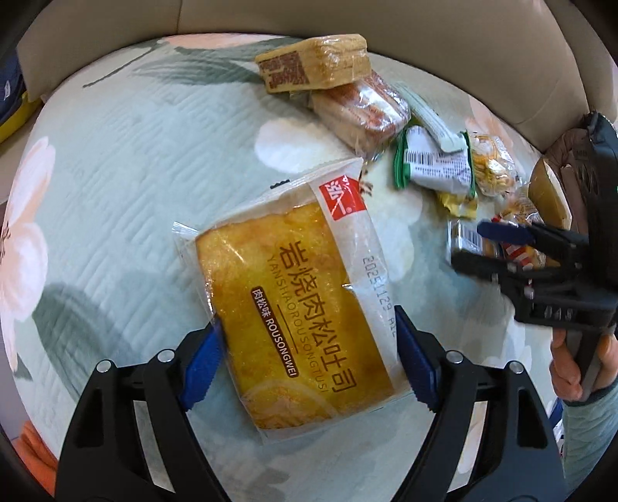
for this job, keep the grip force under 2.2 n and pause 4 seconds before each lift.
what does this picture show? it shows a gripper at a packaged bread snack on a floral-patterned surface, with several other wrapped snacks nearby.
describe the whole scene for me a black gripper with blue pads is around a clear-wrapped, golden-brown bread snack on a pale flowery surface. more small wrapped snacks are bunched up near the top right, and a hand is holding another black gripper at the right edge. there's some beige padded furniture behind it all.
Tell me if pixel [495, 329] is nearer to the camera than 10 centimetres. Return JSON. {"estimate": false}
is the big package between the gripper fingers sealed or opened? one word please sealed
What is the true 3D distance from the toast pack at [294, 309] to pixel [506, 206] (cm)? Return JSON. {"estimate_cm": 27.1}
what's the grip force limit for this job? the grip force should stay under 2.2 n.
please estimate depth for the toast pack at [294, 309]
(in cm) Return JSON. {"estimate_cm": 9.2}
